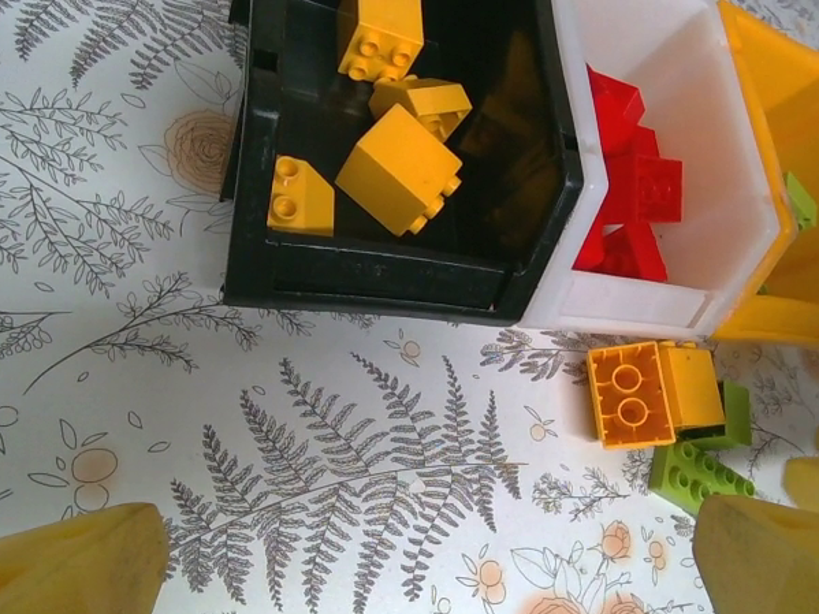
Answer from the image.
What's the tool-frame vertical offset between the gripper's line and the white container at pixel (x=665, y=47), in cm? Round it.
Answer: up by 9 centimetres
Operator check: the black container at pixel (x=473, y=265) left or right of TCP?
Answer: right
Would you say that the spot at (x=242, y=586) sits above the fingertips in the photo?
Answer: no
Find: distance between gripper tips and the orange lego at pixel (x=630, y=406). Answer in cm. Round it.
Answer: approximately 19 centimetres
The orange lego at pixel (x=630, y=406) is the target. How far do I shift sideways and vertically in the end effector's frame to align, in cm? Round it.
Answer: right by 10 centimetres, then down by 7 centimetres
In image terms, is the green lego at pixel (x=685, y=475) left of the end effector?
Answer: no
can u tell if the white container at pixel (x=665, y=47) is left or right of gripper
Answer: right
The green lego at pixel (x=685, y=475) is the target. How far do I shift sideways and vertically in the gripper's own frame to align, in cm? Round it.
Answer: right by 13 centimetres, then down by 11 centimetres
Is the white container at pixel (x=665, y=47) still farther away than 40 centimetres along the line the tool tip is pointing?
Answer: no
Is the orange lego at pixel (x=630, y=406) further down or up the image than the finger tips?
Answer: up
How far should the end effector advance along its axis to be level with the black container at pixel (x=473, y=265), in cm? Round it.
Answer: approximately 13 centimetres
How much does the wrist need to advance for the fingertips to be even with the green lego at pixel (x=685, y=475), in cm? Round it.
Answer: approximately 14 centimetres
